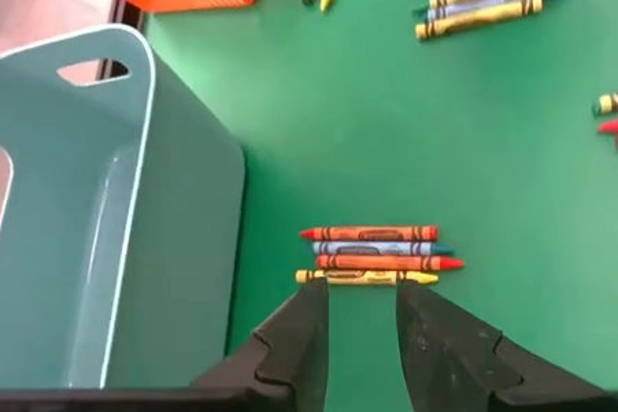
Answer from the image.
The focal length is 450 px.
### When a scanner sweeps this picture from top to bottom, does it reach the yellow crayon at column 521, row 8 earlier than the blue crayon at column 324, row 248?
yes

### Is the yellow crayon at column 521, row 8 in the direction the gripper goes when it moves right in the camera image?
yes

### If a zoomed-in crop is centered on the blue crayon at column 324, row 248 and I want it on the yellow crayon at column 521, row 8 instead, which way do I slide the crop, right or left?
right

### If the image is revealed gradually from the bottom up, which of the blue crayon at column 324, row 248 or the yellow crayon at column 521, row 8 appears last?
the yellow crayon

